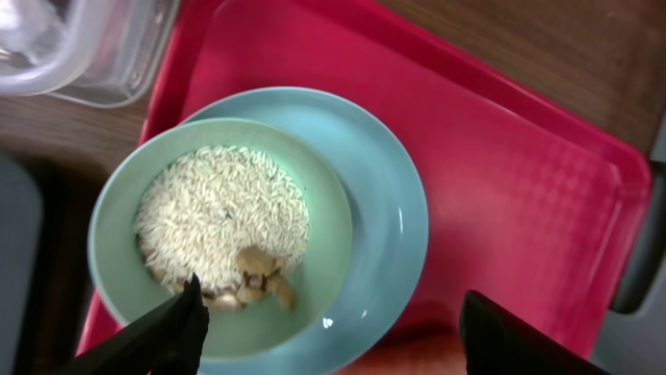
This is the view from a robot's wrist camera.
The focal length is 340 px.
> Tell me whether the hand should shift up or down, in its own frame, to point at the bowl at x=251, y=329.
down
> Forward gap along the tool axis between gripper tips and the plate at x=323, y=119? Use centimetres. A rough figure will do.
about 13 cm
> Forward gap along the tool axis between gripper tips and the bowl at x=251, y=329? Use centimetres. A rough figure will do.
about 6 cm
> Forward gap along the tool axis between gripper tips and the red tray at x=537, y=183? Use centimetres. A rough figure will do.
about 18 cm
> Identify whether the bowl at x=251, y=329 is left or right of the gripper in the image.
left
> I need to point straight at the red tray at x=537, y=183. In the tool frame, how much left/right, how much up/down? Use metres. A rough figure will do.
right: 0.17 m, down: 0.05 m
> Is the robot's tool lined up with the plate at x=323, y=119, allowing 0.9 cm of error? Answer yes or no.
no
